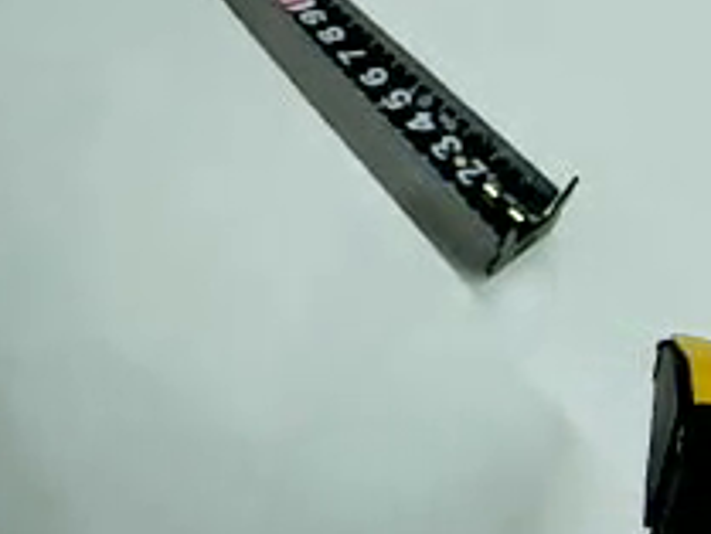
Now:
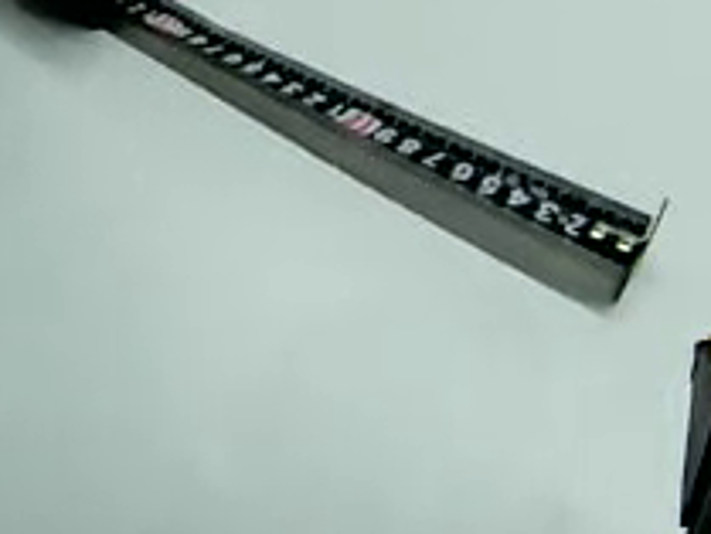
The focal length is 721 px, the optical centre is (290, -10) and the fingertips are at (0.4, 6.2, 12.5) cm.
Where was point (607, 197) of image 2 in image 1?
[519, 152]
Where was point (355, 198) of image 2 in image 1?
[269, 83]
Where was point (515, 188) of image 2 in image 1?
[423, 111]
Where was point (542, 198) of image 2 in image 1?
[448, 131]
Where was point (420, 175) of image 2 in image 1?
[332, 70]
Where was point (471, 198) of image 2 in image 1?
[371, 110]
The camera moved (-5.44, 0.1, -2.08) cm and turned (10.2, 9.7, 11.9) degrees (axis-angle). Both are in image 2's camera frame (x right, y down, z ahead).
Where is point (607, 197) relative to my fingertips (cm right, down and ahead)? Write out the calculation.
In image 1: (519, 152)
Lens distortion: too large to triangulate
Estimated depth: about 19.2 cm
Right of the camera: about 9.3 cm
Down from the camera: about 6.1 cm
From the fingertips = (right, down, depth) - fingertips = (9.3, 6.1, 19.2) - (0.4, 6.2, 12.5) = (8.9, -0.1, 6.7) cm
Would the fingertips close on that exact spot? no
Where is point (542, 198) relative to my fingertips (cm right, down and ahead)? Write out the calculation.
In image 1: (448, 131)
Lens distortion: too large to triangulate
Estimated depth: about 19.9 cm
Right of the camera: about 7.5 cm
Down from the camera: about 6.2 cm
From the fingertips = (right, down, depth) - fingertips = (7.5, 6.2, 19.9) - (0.4, 6.2, 12.5) = (7.1, 0.0, 7.4) cm
Would the fingertips close on that exact spot? no
